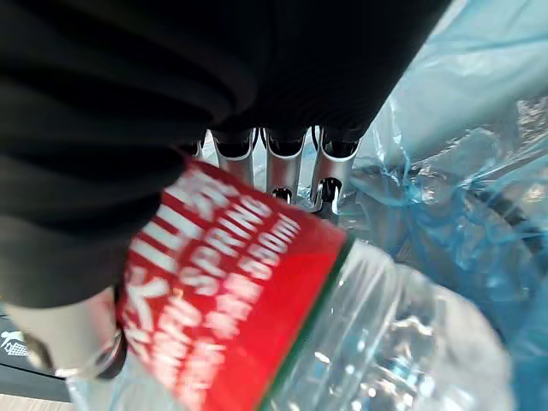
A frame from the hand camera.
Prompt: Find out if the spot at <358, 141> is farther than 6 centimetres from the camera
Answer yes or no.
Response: yes

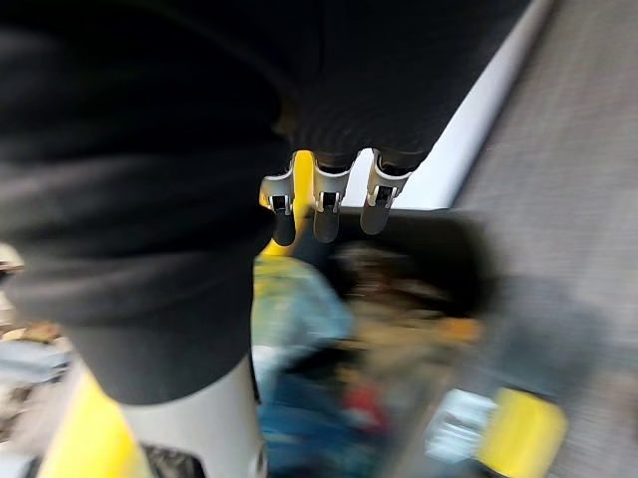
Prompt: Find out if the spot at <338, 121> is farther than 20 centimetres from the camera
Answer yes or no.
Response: no

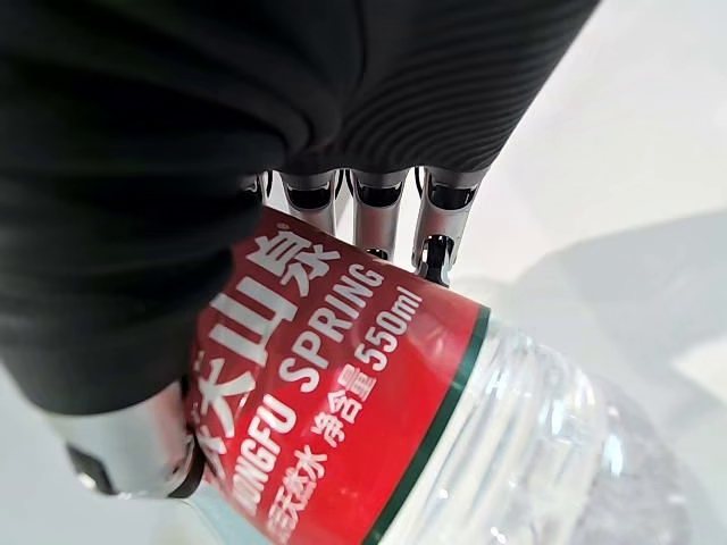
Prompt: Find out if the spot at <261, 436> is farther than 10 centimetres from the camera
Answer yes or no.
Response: no

